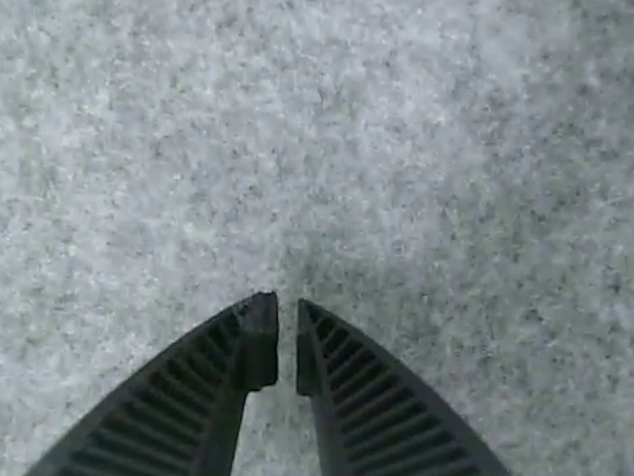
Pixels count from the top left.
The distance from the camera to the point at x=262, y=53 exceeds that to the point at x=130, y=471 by 59 mm.
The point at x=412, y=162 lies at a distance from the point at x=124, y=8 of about 78 mm.
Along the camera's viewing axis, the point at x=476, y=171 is 142 mm out.
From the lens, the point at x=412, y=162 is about 142 mm away.
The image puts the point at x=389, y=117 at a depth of 143 mm.
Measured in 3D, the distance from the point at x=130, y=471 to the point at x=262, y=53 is 97 mm.
